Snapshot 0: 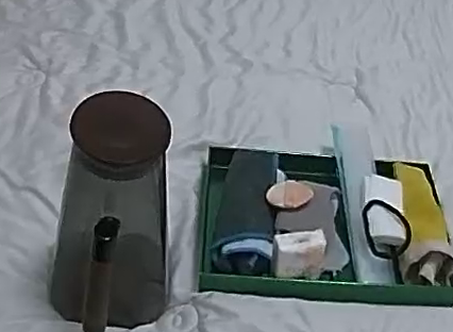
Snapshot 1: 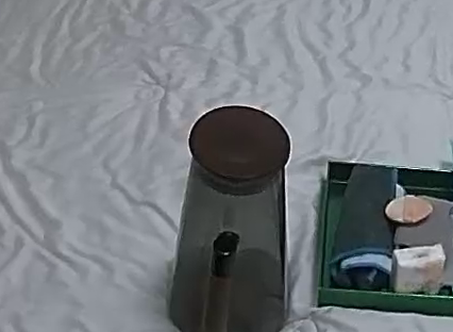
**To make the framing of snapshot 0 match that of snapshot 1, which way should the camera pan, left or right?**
left

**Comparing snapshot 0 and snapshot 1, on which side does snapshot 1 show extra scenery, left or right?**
left

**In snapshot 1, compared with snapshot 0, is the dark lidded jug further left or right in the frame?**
right

